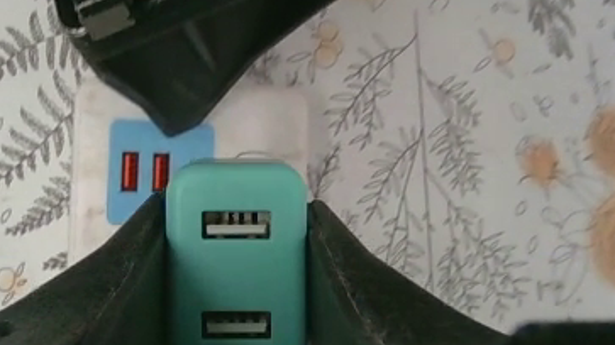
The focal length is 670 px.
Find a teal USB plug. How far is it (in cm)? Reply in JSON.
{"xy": [234, 213], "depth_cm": 12.0}
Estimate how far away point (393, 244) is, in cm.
26.1
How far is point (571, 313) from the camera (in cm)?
27.3
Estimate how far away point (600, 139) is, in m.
0.282
